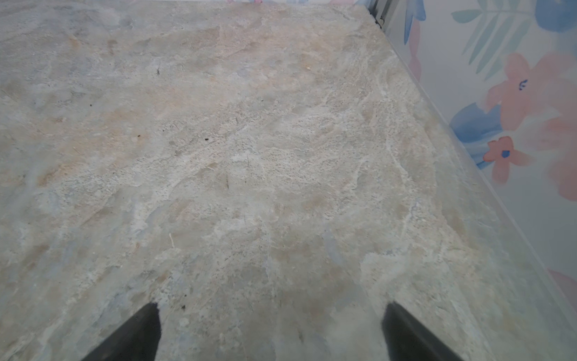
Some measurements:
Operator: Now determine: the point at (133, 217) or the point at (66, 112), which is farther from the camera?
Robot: point at (66, 112)
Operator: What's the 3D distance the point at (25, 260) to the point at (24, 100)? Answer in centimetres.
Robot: 16.5
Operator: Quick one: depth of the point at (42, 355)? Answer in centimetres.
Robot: 13.0
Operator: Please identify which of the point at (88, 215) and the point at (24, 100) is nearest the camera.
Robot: point at (88, 215)
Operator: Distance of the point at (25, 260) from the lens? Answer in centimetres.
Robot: 15.2
